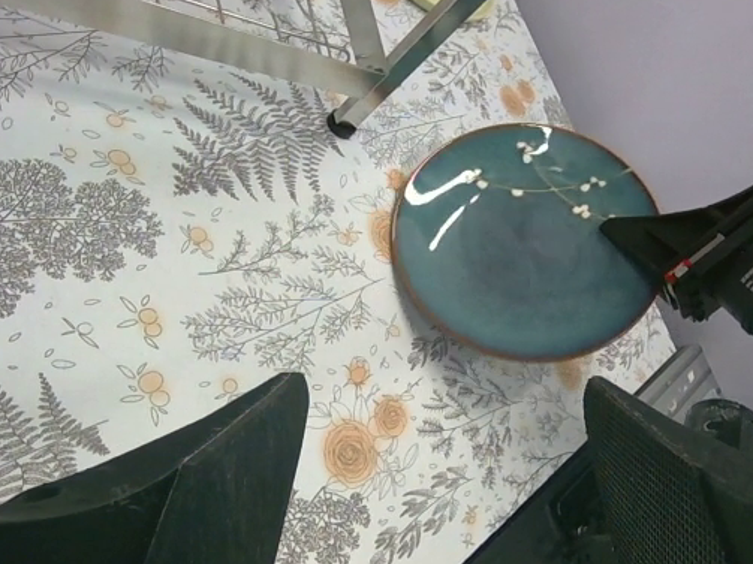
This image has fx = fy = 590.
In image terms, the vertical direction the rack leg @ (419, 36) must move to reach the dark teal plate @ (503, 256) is down.
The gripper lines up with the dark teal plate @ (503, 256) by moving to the right.
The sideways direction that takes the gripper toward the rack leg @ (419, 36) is left.
